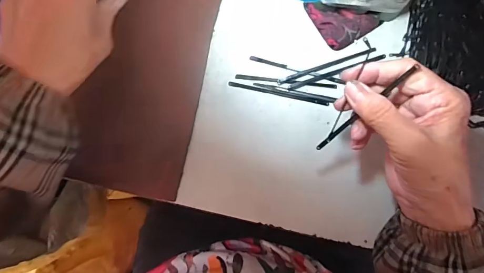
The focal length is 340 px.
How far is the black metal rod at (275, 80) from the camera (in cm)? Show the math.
Edges: (235, 76), (336, 87)
Actual size ≈ 10.1 cm
Apparent size = √((336 − 235)² + (87 − 76)²) = 102 px
Depth = focal length × actual size / apparent size = 340 × 10.1 / 102 = 33.7 cm
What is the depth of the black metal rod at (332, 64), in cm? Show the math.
Edges: (277, 82), (374, 48)
Actual size ≈ 10.0 cm
Apparent size = √((374 − 277)² + (82 − 48)²) = 103 px
Depth = focal length × actual size / apparent size = 340 × 10.0 / 103 = 33.0 cm
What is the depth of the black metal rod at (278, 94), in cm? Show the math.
Edges: (228, 83), (329, 103)
Actual size ≈ 10.2 cm
Apparent size = √((329 − 228)² + (103 − 83)²) = 103 px
Depth = focal length × actual size / apparent size = 340 × 10.2 / 103 = 33.7 cm
